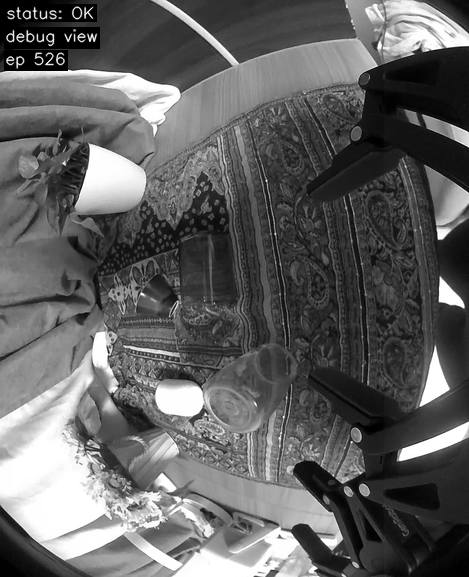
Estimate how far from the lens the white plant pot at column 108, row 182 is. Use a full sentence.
From where the picture was taken, the white plant pot at column 108, row 182 is about 31.1 centimeters away.
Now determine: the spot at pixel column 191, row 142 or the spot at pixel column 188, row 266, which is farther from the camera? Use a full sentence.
Depth comparison of the spot at pixel column 191, row 142 and the spot at pixel column 188, row 266: the farther is the spot at pixel column 191, row 142.
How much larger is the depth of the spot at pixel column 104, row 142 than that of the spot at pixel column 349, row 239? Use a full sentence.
Depth-wise, the spot at pixel column 104, row 142 exceeds the spot at pixel column 349, row 239 by 7.6 centimeters.
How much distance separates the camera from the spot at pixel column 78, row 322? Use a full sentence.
The estimated depth of the spot at pixel column 78, row 322 from the camera is 38.9 centimeters.
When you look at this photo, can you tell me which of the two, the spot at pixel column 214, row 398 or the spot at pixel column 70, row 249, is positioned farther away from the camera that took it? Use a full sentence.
Of the spot at pixel column 214, row 398 and the spot at pixel column 70, row 249, the camera is farther from the spot at pixel column 70, row 249.
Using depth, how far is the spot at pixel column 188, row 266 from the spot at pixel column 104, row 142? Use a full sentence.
The 3D distance between the spot at pixel column 188, row 266 and the spot at pixel column 104, row 142 comes to 33.9 centimeters.
